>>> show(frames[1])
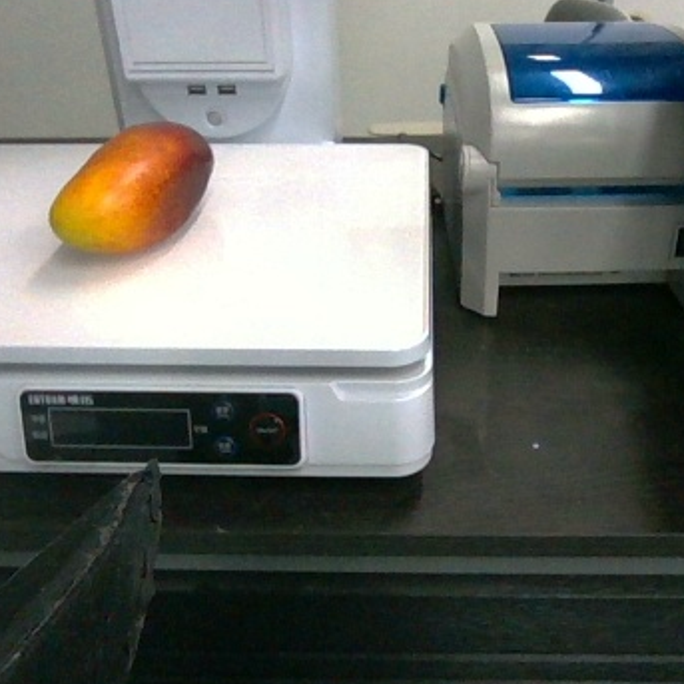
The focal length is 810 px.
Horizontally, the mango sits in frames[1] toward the left.
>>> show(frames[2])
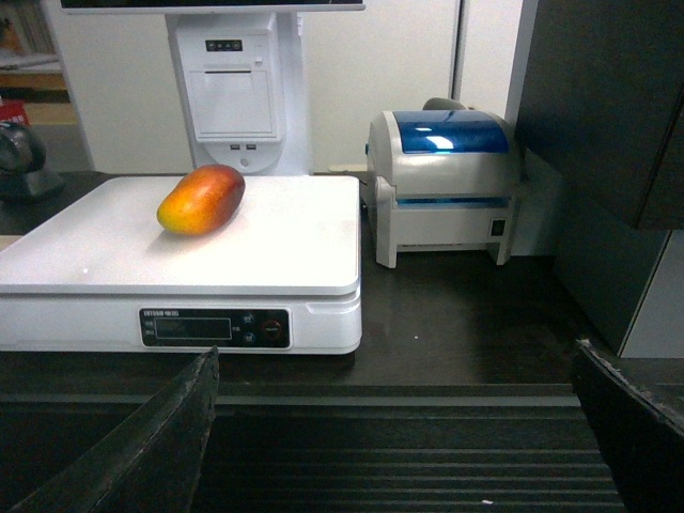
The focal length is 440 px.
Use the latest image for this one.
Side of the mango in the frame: left.
